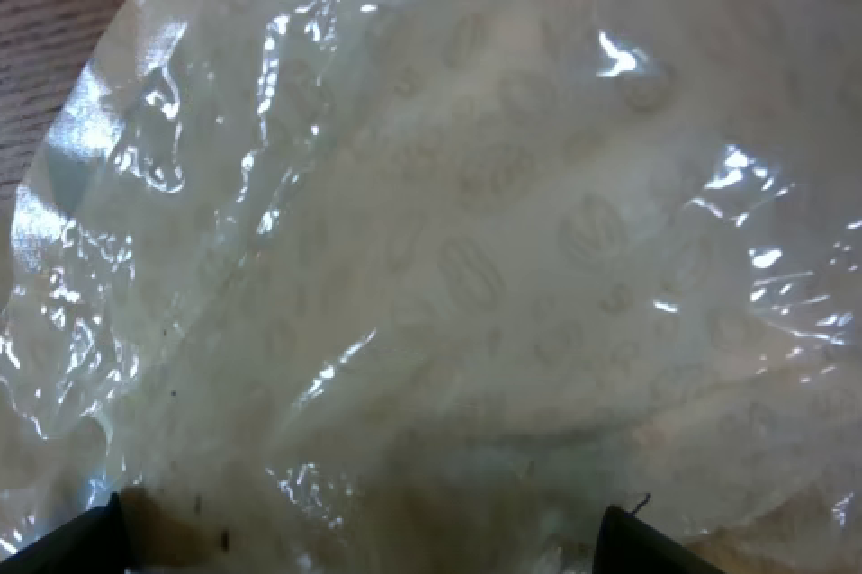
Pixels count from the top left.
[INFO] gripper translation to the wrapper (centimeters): 1 to the right, 4 up, 2 forward
